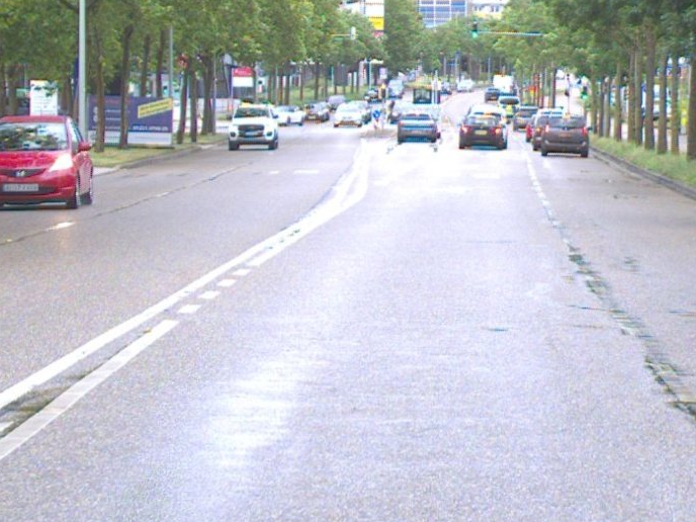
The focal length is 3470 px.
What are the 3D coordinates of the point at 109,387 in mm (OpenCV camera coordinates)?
(-1254, 664, 18352)

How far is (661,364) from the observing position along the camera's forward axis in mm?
21490

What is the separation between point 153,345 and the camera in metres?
21.7

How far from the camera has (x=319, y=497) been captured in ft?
45.3

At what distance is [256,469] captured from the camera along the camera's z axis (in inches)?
579

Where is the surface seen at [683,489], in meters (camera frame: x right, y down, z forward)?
(1.41, 0.95, 14.60)

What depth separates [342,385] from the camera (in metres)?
19.0

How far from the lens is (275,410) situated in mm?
17473

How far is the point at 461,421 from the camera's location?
56.4 feet

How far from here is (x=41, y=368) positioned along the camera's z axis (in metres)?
20.2

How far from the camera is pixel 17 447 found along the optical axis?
15.2 metres

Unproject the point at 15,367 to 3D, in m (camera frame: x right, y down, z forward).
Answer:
(-1.89, 0.60, 19.88)
